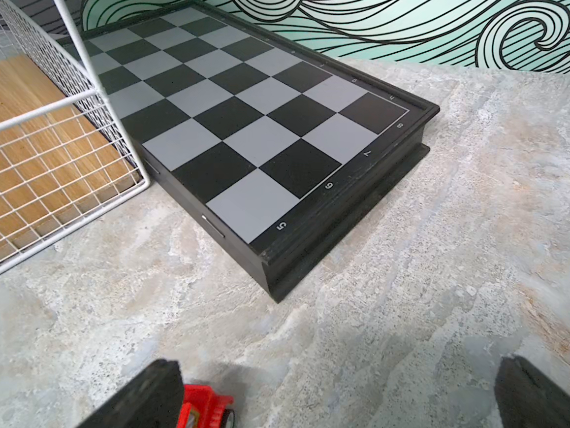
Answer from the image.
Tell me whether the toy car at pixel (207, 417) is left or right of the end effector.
left
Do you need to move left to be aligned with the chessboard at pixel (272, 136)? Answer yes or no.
yes
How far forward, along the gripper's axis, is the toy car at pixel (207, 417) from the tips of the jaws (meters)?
0.027 meters
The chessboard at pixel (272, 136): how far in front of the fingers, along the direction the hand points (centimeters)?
18.0 centimeters
